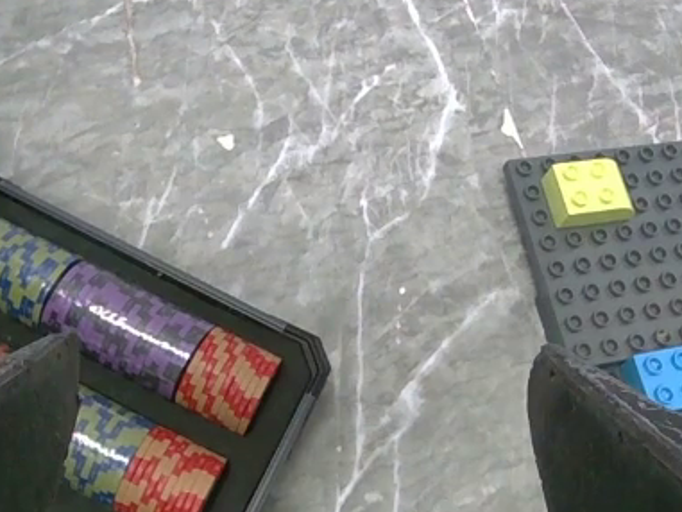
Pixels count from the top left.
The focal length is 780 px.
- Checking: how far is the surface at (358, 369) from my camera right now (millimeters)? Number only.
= 411
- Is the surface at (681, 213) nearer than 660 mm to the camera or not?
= yep
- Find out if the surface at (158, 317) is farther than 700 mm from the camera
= nope
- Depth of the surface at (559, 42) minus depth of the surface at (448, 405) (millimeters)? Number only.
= 117
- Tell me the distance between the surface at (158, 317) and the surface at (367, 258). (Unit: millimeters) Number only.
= 142
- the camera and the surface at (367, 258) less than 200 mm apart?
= nope
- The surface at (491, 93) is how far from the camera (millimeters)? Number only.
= 500
